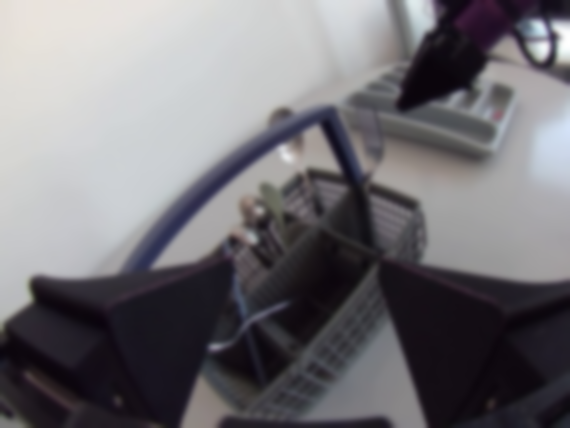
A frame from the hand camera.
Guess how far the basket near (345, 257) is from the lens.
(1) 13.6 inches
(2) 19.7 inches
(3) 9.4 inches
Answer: 3
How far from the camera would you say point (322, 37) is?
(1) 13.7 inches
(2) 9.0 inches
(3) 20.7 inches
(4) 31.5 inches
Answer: 4
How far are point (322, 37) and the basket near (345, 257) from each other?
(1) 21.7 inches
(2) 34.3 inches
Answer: 2
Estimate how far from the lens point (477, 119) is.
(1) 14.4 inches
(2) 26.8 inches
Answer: 1
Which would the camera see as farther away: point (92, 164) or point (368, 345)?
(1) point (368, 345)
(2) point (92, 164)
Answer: 2
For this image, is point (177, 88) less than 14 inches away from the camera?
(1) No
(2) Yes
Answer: 1
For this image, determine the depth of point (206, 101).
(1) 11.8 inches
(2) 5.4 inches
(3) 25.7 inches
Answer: 3
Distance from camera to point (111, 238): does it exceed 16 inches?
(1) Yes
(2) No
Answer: 1
